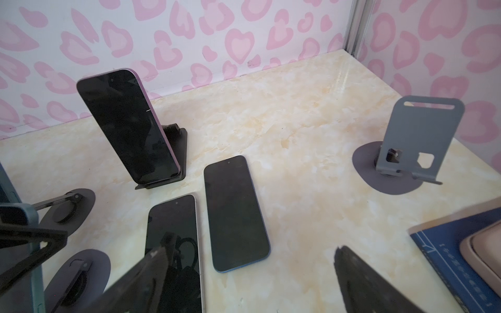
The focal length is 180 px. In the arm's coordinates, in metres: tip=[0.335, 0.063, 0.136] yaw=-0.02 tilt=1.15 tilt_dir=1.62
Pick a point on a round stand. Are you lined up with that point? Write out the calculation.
Round stand: pixel (390, 185)
Going straight down, the gripper lands at: (267, 283)
Offset right in the picture ≈ 0.175 m
Offset up in the picture ≈ 0.099 m
Picture right, in the arm's axes = (cos(yaw), sin(yaw)) = (cos(-0.02), sin(-0.02)) = (1.000, -0.020)
Picture up, in the arm's axes = (-sin(yaw), cos(yaw)) = (0.020, 1.000)
Move = offset right × picture right + offset up × picture up = 0.175 × (1.000, -0.020) + 0.099 × (0.020, 1.000) = (0.177, 0.096) m
Target = tip + move = (0.335, 0.063) + (0.177, 0.096) = (0.512, 0.159) m
Length of the move = √(0.177² + 0.096²) = 0.201 m
Lined up (within 0.02 m)? 0.201 ≥ 0.02, so no
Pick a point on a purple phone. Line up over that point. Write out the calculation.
Purple phone: pixel (112, 92)
Going straight down, the gripper lands at: (267, 283)
Offset right in the picture ≈ -0.161 m
Offset up in the picture ≈ 0.171 m
Picture right, in the arm's axes = (cos(yaw), sin(yaw)) = (cos(-0.02), sin(-0.02)) = (1.000, -0.020)
Picture up, in the arm's axes = (-sin(yaw), cos(yaw)) = (0.020, 1.000)
Move = offset right × picture right + offset up × picture up = -0.161 × (1.000, -0.020) + 0.171 × (0.020, 1.000) = (-0.158, 0.174) m
Target = tip + move = (0.335, 0.063) + (-0.158, 0.174) = (0.177, 0.237) m
Length of the move = √((-0.158)² + 0.174²) = 0.235 m
Already lined up (within 0.02 m)? 0.235 ≥ 0.02, so no
